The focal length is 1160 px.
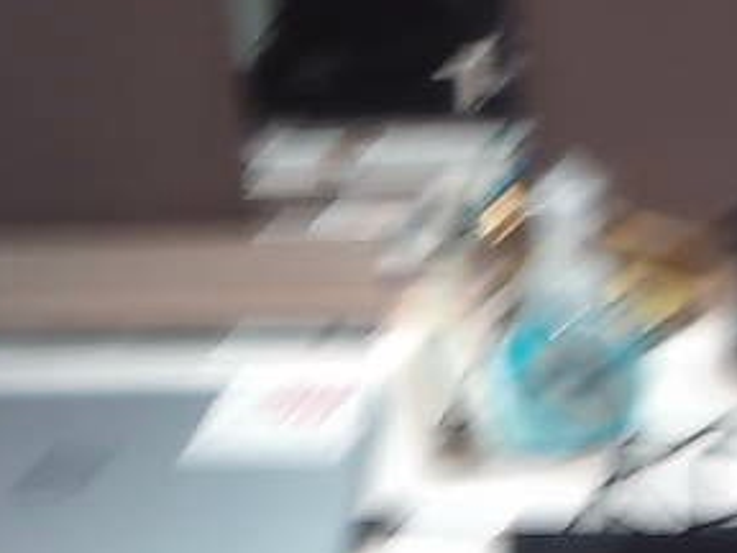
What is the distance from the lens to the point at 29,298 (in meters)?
0.91

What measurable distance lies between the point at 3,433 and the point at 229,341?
20.1cm

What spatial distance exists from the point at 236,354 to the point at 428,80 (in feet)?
0.80

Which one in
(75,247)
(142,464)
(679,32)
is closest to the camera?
(142,464)

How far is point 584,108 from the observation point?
856 mm

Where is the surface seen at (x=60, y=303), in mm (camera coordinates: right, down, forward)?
(-238, 21, 904)

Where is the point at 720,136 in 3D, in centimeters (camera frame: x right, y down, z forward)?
(26.0, -10.3, 85.8)

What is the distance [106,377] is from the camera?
0.79m

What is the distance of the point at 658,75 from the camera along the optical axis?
0.84m

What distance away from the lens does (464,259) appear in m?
0.92

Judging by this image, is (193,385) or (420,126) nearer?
(193,385)

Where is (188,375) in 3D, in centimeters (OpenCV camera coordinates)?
(-12.1, 6.6, 78.4)

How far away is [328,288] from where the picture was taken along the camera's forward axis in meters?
0.88

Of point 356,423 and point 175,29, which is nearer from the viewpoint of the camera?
point 356,423

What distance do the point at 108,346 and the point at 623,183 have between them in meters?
0.40

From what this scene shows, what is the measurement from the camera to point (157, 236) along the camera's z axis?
916mm

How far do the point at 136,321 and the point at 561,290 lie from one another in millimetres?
385

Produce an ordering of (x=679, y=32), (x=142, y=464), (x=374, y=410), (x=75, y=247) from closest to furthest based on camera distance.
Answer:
1. (x=142, y=464)
2. (x=374, y=410)
3. (x=679, y=32)
4. (x=75, y=247)

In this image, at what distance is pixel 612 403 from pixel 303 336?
26.6 centimetres

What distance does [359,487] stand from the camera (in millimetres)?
606

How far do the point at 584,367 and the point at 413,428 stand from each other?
117 mm

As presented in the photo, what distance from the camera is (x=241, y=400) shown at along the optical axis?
69.8 cm

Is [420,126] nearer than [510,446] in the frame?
No
